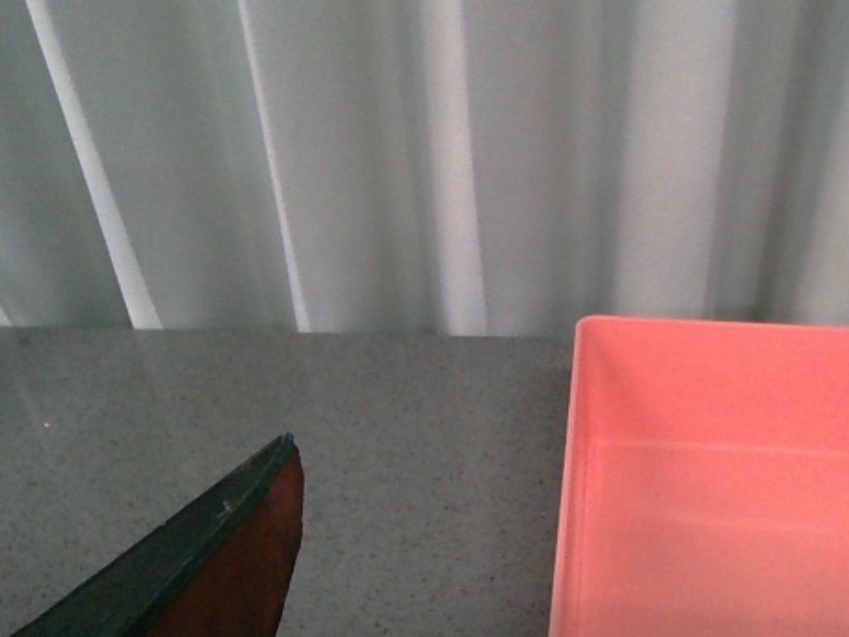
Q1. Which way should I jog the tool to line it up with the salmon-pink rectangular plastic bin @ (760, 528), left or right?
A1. right

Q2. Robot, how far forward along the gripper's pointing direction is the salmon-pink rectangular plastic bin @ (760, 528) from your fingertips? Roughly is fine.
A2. 26 cm

